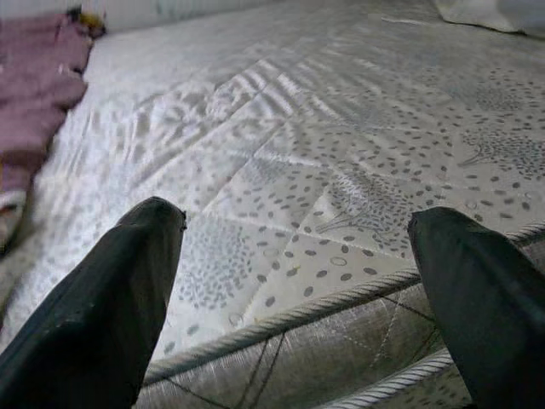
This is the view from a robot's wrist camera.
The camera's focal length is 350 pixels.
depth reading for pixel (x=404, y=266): 25 centimetres
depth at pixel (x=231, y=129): 47 centimetres
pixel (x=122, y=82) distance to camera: 74 centimetres
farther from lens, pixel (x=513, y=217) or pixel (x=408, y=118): Pixel (x=408, y=118)
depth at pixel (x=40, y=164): 46 centimetres
